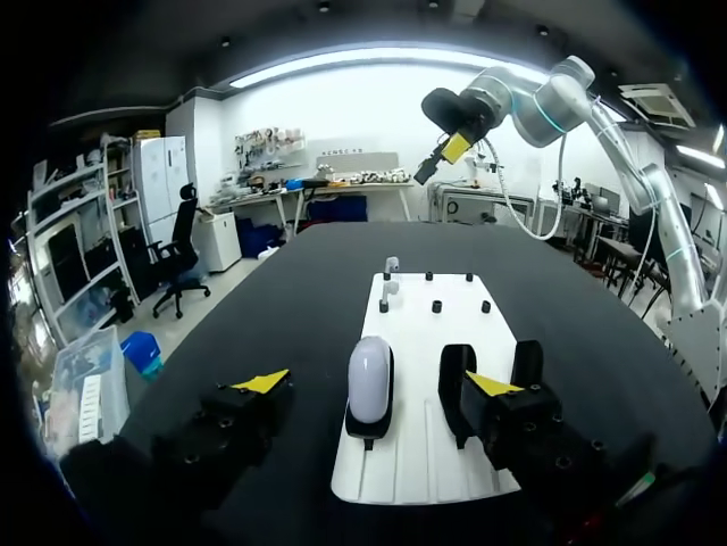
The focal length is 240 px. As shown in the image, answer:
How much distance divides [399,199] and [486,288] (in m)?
2.79

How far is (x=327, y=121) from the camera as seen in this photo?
253.5cm

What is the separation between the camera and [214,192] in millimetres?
2707

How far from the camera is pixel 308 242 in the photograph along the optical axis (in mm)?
545

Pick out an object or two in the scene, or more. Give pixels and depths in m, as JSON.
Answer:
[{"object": "case", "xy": [369, 377], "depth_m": 0.123}]

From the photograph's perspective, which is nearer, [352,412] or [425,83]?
[352,412]

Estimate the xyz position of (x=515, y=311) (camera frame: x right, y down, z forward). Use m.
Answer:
(0.174, 0.032, 0.274)

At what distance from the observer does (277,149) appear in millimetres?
2685

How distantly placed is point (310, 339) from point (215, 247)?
2588 millimetres

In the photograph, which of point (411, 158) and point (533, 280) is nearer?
point (533, 280)

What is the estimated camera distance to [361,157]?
2.70 metres

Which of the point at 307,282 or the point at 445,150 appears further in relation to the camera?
the point at 307,282

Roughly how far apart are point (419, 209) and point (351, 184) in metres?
0.96

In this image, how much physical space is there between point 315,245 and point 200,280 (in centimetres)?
237.3

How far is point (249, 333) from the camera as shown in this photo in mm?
248

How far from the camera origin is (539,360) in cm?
14.7

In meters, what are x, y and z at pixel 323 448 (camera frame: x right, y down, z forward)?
(-0.040, 0.113, 0.135)

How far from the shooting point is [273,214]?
2889 mm
